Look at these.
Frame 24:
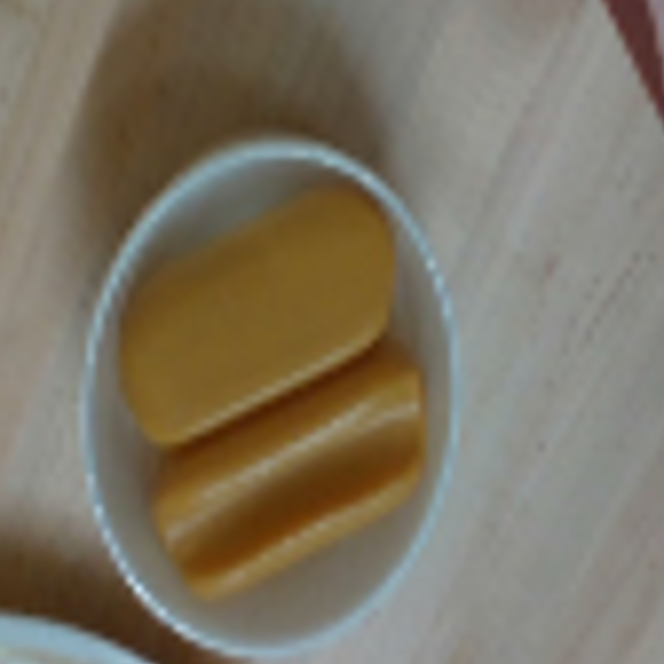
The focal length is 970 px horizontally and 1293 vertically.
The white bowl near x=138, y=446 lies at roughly 29 centimeters from the camera.
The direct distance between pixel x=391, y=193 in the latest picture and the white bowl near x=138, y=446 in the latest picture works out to 9 centimeters.
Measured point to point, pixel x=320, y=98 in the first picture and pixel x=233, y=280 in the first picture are 5 centimeters apart.
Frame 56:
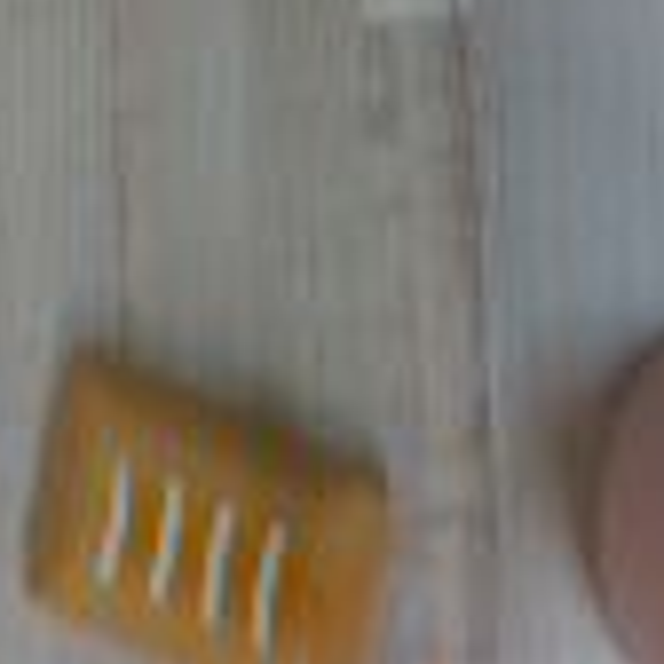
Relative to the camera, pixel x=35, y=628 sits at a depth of 29 centimeters.
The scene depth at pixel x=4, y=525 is 29 centimeters.
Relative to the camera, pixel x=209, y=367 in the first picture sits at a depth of 28 centimeters.
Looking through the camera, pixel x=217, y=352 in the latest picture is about 28 centimeters away.
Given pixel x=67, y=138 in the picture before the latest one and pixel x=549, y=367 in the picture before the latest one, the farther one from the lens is pixel x=549, y=367 in the picture before the latest one.
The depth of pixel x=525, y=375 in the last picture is 27 centimeters.
